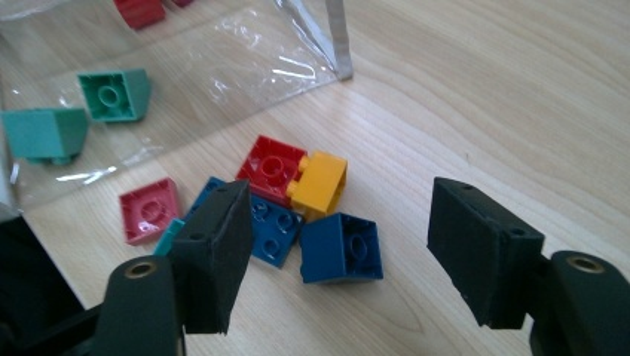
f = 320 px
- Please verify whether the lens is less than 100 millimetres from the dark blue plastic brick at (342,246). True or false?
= False
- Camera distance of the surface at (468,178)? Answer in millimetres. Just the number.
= 197
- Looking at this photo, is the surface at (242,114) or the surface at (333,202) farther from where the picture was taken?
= surface at (242,114)
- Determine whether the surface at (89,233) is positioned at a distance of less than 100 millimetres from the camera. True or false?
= False
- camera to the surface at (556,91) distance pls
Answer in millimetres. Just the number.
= 220
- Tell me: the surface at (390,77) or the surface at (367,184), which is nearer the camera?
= surface at (367,184)
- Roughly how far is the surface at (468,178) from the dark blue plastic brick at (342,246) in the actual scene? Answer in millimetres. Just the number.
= 96
